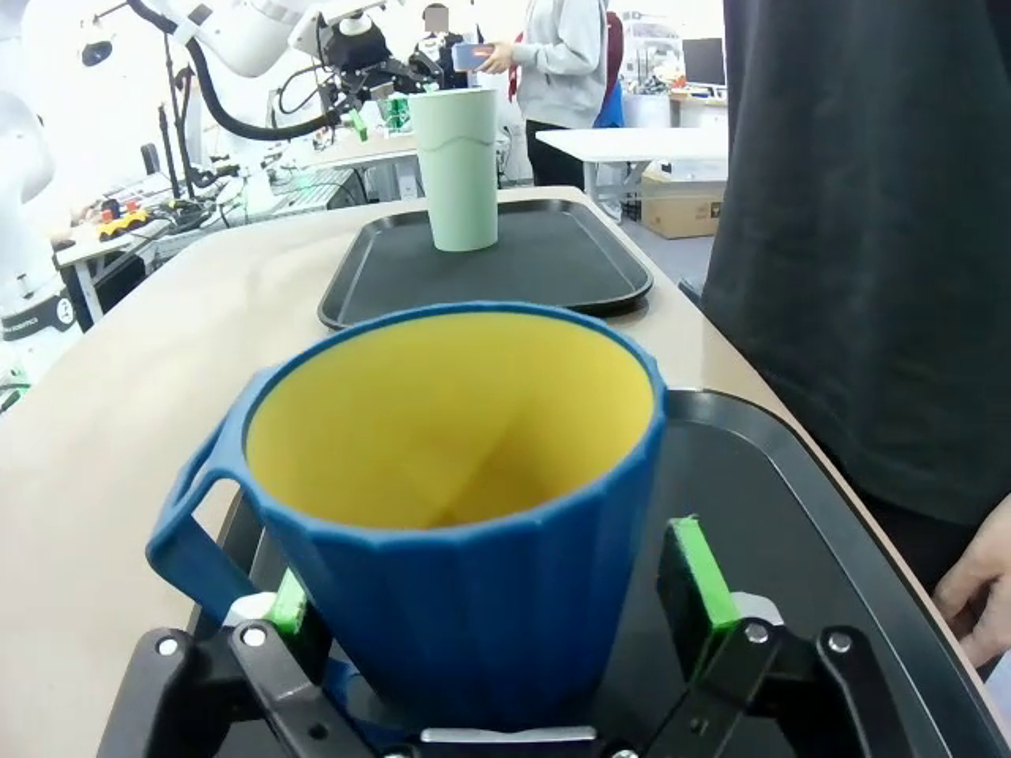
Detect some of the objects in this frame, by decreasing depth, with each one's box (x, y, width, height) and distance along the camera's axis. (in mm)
white table: [670, 93, 58, 36], 3497 mm
computer monitor: [682, 38, 45, 49], 3255 mm
cardboard box: [641, 174, 82, 66], 3030 mm
white table: [55, 220, 116, 104], 1481 mm
white table: [537, 128, 191, 74], 1175 mm
black tray: [319, 201, 333, 129], 530 mm
light green cup: [409, 88, 89, 165], 492 mm
white table: [0, 201, 818, 557], 305 mm
black tray: [221, 390, 790, 368], 220 mm

